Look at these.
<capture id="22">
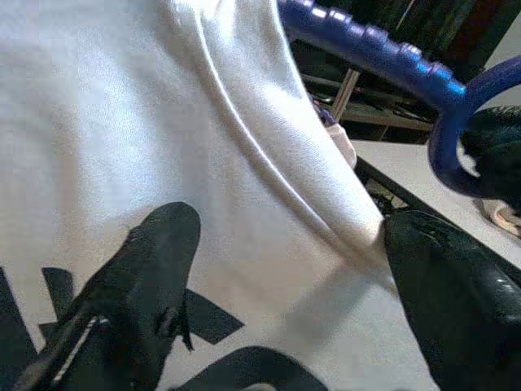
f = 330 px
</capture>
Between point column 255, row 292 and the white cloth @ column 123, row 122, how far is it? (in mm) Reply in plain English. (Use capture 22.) I get 73 mm.
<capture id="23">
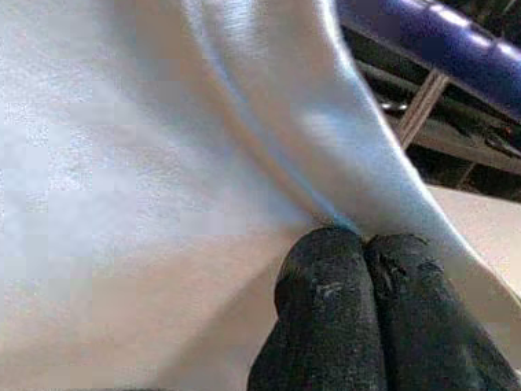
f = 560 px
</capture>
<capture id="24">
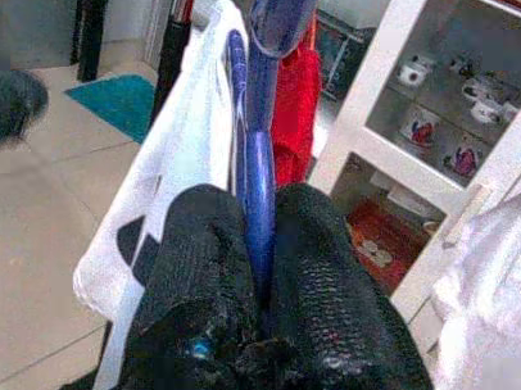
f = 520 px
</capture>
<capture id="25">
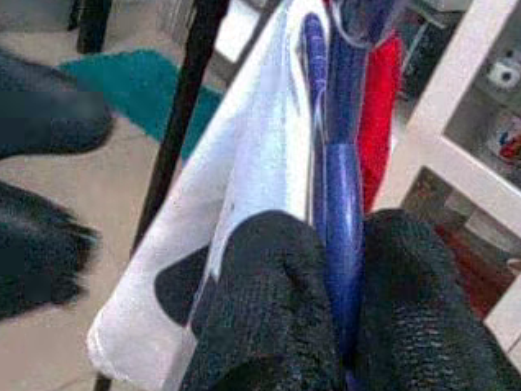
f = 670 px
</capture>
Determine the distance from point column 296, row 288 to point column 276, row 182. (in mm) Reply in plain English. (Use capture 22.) I get 39 mm.
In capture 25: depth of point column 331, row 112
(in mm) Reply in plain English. Point column 331, row 112 sits about 85 mm away.
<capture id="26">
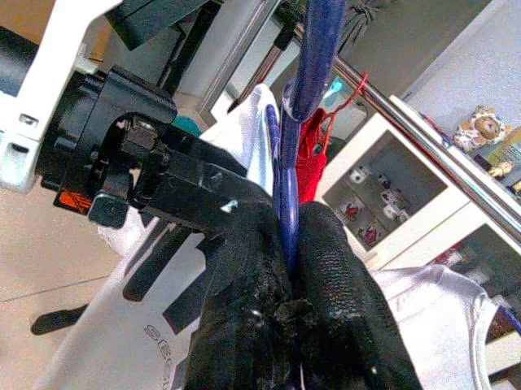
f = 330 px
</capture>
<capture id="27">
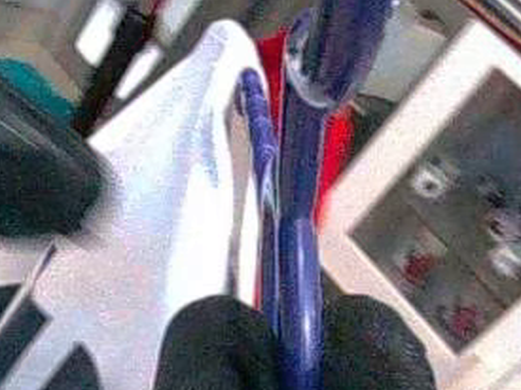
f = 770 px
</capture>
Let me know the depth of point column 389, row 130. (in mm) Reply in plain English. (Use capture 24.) Looks like 1078 mm.
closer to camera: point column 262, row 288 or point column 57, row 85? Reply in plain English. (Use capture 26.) It looks like point column 262, row 288 is nearer.
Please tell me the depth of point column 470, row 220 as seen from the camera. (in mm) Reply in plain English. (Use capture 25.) Somewhere near 1092 mm.
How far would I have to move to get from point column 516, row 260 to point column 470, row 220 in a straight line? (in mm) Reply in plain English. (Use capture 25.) I'd say 100 mm.
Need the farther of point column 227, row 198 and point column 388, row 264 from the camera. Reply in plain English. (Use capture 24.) I think point column 388, row 264.
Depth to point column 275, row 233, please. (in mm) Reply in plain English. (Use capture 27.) The camera is 90 mm from point column 275, row 233.
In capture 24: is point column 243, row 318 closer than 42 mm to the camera no
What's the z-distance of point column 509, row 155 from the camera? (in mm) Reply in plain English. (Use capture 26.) 982 mm from the camera.
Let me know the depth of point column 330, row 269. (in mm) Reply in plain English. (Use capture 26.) 65 mm.
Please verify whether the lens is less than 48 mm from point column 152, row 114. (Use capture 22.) no
